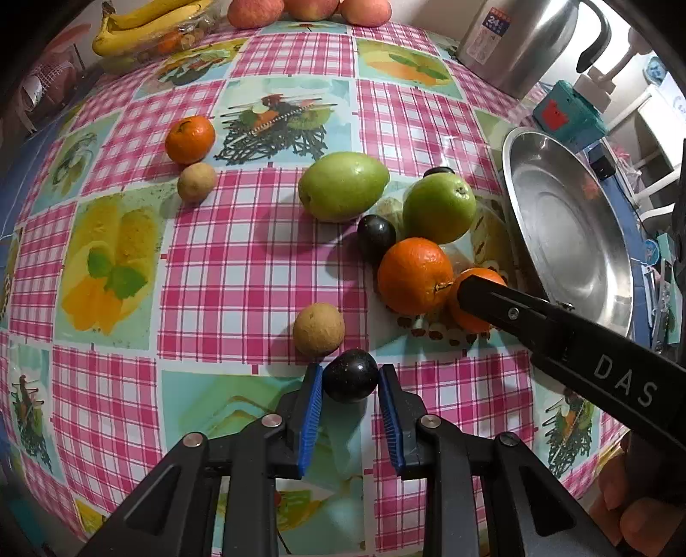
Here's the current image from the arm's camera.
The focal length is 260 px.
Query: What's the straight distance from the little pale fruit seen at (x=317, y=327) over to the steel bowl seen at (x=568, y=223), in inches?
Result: 10.8in
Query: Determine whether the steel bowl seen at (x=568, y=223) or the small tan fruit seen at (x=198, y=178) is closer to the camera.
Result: the small tan fruit
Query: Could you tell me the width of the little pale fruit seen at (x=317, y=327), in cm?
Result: 2.4cm
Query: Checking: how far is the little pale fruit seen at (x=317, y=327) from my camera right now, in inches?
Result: 4.6in
